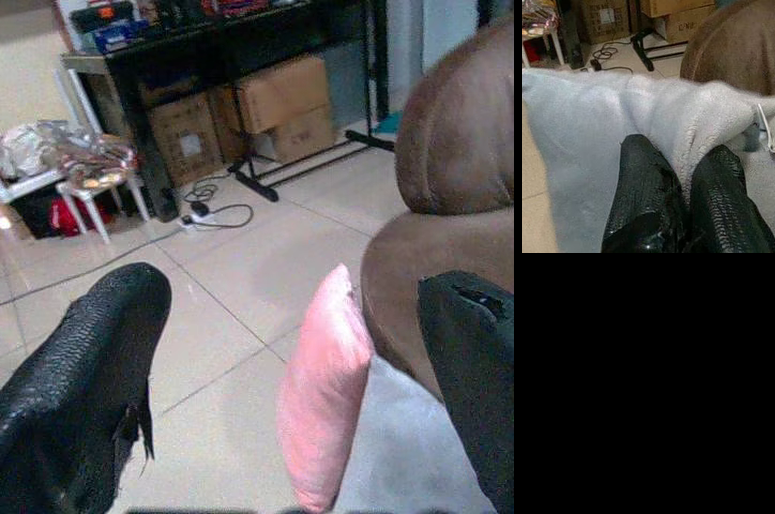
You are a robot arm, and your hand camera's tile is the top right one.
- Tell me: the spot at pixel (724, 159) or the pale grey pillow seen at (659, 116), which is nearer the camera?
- the spot at pixel (724, 159)
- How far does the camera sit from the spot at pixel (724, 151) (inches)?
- 3.0 in
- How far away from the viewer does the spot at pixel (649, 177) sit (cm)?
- 6.8 cm
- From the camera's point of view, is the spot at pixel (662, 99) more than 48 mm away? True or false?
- true
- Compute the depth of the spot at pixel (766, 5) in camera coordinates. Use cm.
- 65.7 cm
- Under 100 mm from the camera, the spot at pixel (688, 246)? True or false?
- true
